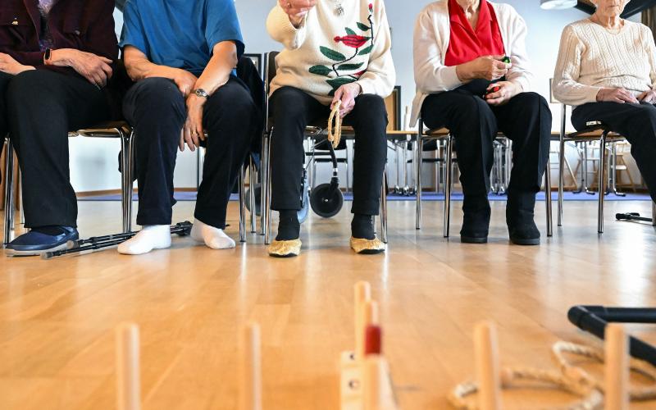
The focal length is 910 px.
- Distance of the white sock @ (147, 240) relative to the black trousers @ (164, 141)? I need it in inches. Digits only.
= 12.7
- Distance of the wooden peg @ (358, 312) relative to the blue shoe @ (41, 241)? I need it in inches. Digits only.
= 61.1
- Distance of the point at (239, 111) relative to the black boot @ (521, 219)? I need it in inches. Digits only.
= 42.0
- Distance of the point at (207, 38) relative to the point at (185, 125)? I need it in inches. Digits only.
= 13.5
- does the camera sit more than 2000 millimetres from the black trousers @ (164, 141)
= Yes.
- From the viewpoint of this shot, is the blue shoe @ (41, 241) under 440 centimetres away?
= Yes.
